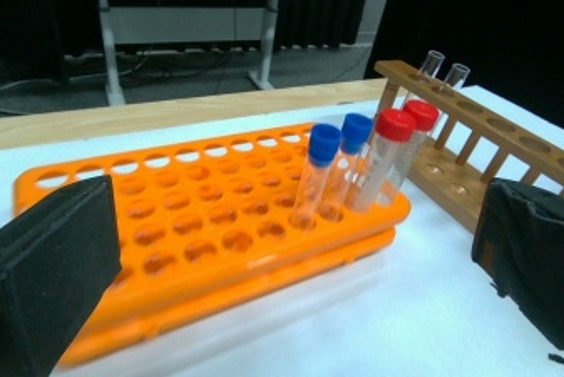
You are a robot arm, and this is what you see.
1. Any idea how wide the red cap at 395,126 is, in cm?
2.0 cm
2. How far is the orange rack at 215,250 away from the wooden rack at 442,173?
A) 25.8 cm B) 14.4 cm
A)
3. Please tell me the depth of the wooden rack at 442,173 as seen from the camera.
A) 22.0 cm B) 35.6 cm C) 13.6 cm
B)
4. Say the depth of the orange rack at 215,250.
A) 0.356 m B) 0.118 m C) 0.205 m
C)
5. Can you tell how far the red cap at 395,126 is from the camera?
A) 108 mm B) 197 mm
B)
